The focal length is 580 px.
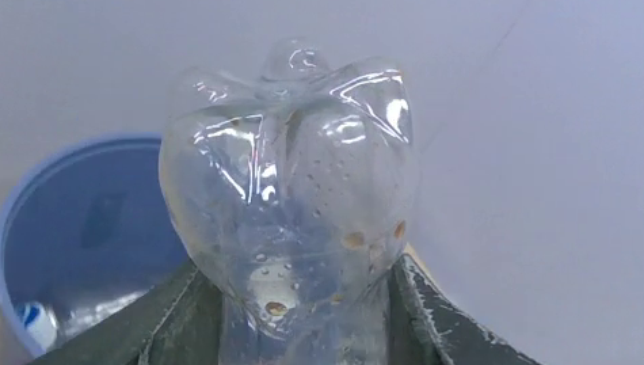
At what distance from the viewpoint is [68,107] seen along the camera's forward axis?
0.56 m

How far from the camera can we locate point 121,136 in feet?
1.54

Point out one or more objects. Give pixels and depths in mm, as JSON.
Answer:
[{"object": "bottle", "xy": [296, 205], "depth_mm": 124}, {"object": "bin", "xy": [72, 232], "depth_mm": 497}]

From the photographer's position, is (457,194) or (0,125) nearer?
(0,125)

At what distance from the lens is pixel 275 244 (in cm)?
12.6

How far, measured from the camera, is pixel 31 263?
0.46m

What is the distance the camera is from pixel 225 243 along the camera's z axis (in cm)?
12.7

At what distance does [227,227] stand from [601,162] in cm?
72.6

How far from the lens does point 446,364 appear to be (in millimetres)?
75

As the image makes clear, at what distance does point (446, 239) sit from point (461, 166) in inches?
4.84

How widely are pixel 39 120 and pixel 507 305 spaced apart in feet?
2.19

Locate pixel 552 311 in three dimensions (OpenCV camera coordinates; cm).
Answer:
(32.1, 17.9, 80.3)

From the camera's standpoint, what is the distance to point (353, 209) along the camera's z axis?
124 millimetres

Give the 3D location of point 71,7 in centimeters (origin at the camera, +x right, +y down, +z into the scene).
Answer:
(-21.0, -14.7, 48.8)

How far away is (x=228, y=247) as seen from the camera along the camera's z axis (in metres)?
0.13

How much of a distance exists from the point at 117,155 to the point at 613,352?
0.65m

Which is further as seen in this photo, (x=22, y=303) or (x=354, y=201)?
(x=22, y=303)

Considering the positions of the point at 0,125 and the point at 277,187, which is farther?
the point at 0,125
